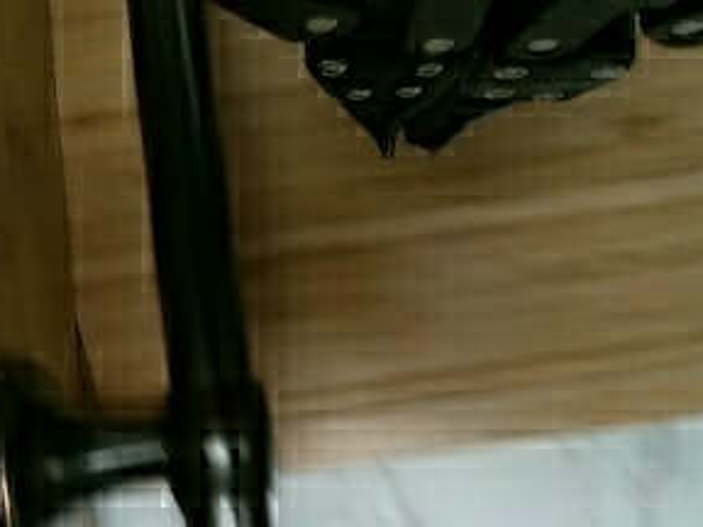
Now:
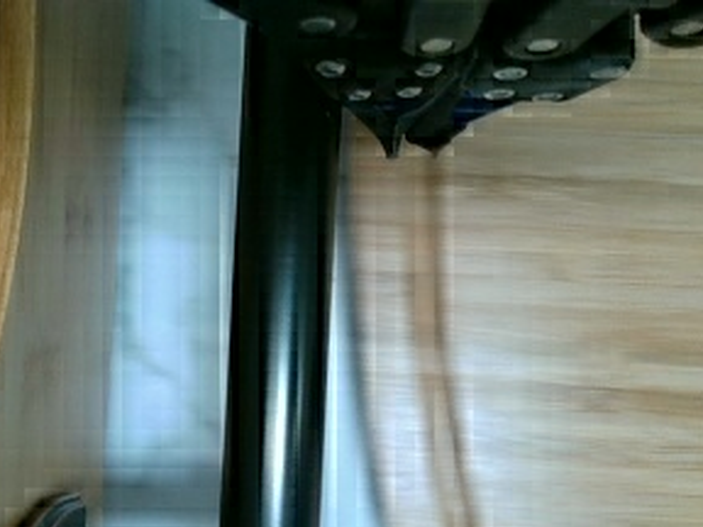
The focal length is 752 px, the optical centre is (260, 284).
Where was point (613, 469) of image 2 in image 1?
hidden
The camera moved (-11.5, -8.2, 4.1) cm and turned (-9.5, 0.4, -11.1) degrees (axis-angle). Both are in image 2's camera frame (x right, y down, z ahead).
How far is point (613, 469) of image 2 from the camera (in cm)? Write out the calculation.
Same point in image 1: hidden, so can't triangulate
Depth by eye: about 21.6 cm
